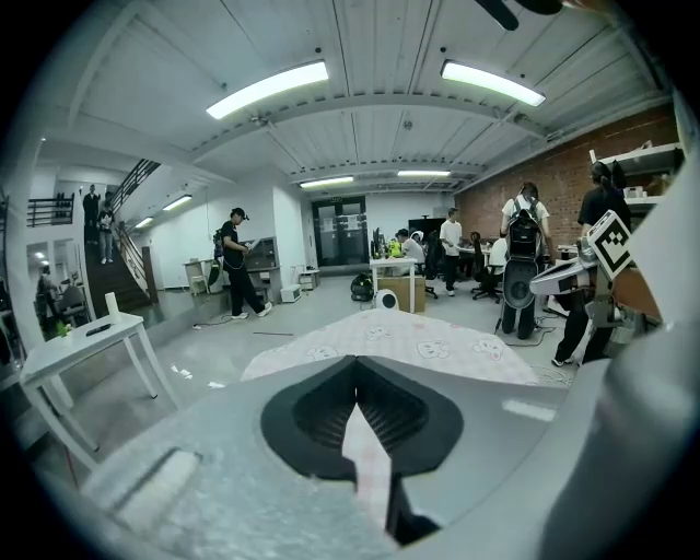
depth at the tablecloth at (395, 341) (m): 0.450
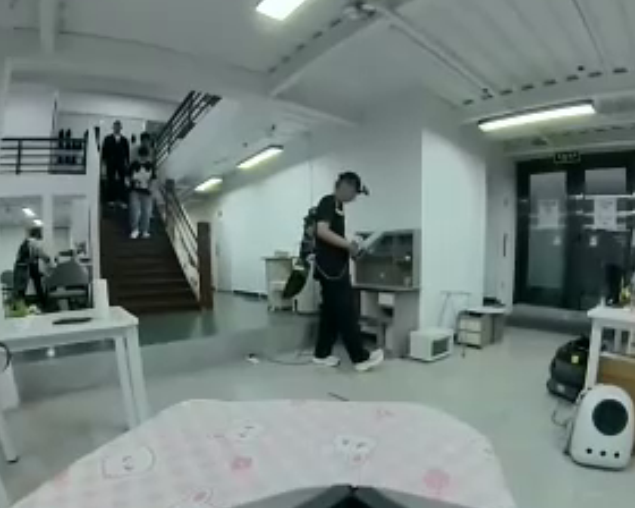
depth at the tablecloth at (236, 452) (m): 0.445
